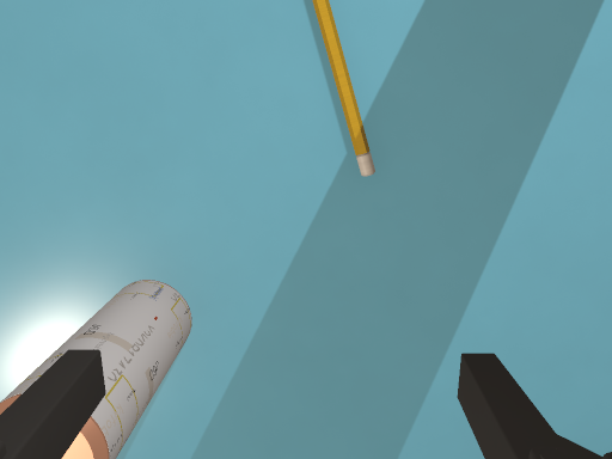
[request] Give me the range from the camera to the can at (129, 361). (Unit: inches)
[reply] Approx. 9.6 in
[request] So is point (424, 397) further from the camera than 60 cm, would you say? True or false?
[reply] False
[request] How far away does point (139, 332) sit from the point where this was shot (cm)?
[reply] Approx. 26.5 cm
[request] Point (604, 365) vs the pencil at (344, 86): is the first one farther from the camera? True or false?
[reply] True
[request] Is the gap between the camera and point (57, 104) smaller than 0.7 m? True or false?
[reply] True
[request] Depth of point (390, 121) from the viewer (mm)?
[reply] Approx. 293 mm
